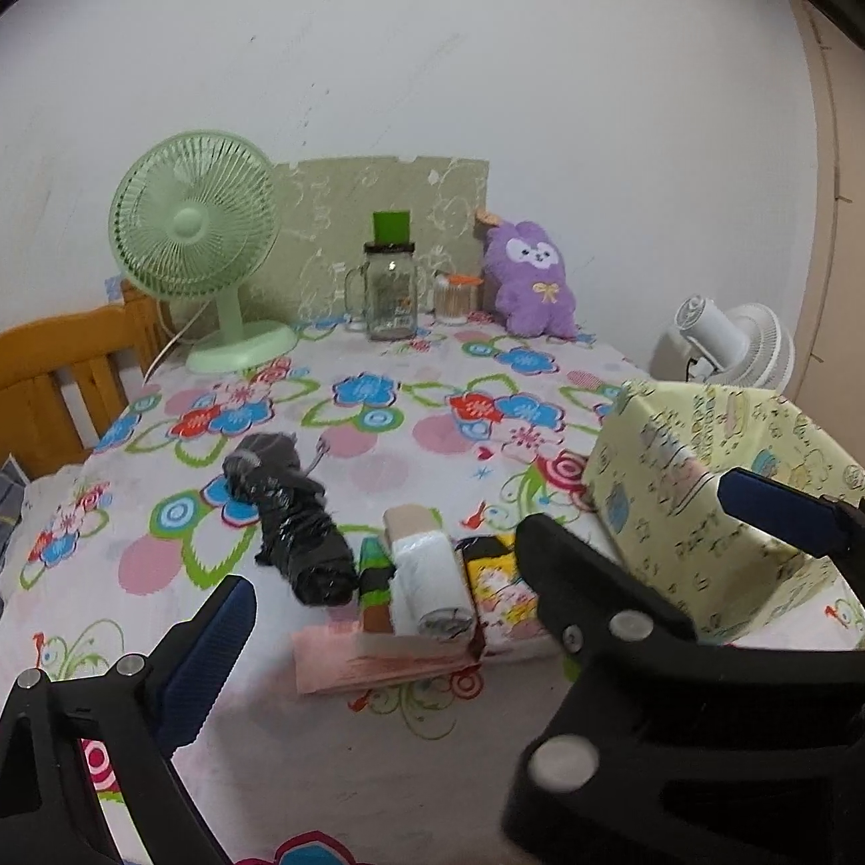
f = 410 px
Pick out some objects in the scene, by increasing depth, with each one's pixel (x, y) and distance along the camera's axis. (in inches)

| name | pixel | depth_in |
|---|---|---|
| white plastic roll | [428, 584] | 7.1 |
| pink paper packet | [328, 659] | 7.5 |
| black plastic wrapped object | [300, 539] | 9.3 |
| green desk fan | [194, 216] | 13.3 |
| glass mason jar | [382, 293] | 20.6 |
| purple plush toy | [534, 295] | 22.0 |
| white fan | [747, 345] | 23.6 |
| clear plastic container | [456, 296] | 23.6 |
| white plastic roll | [698, 320] | 23.7 |

